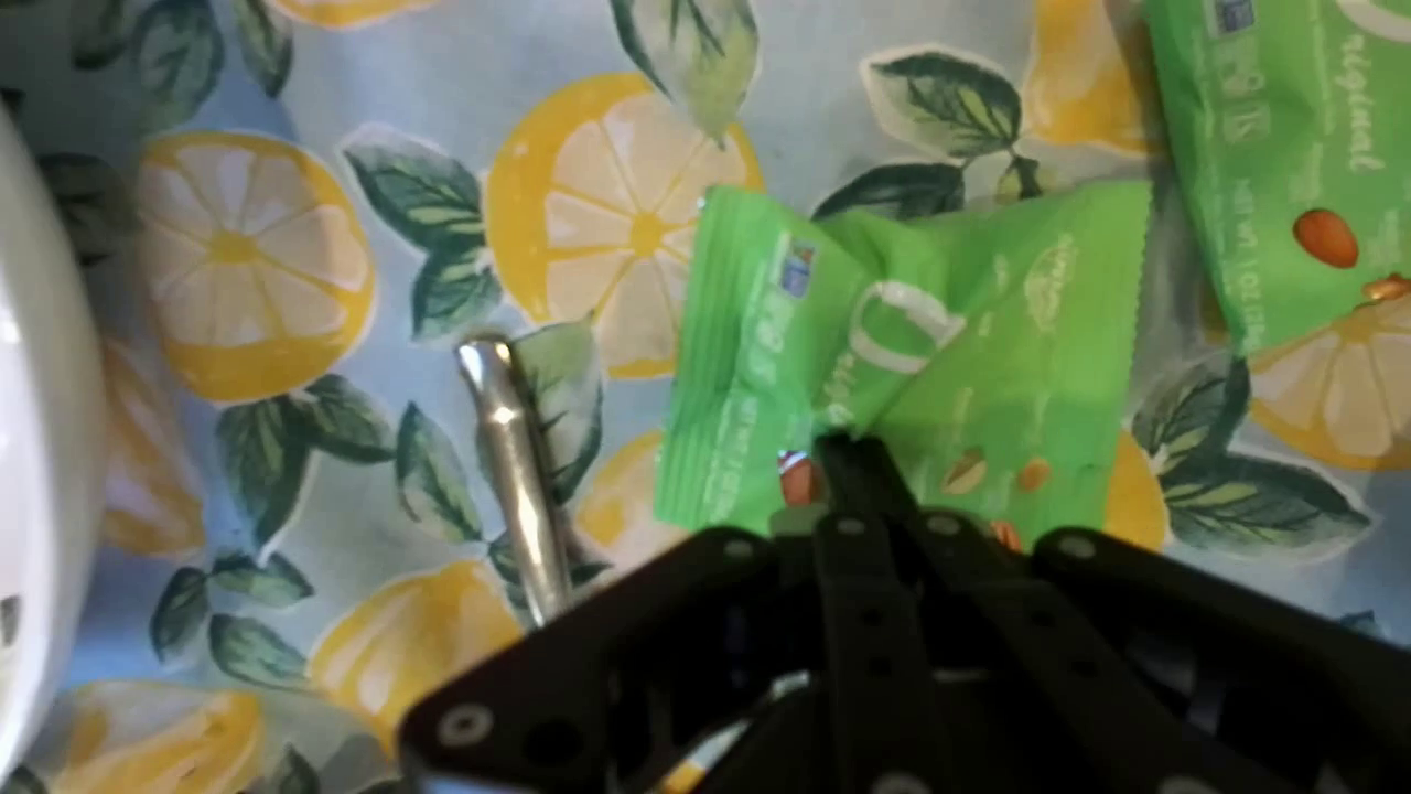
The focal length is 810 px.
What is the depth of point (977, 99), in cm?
19.1
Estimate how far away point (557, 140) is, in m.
0.21
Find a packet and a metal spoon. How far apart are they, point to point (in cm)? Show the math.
Packet: pixel (1024, 320), depth ≈ 16.0 cm
Metal spoon: pixel (523, 485), depth ≈ 22.6 cm
Offset in the image plane ≈ 12.1 cm
Depth offset = 22.6 − 16.0 = 6.6 cm
Straight-line distance = √(offset in the image plane² + depth offset²) = √(12.1² + 6.6²) = 13.8 cm
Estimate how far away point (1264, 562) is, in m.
0.20
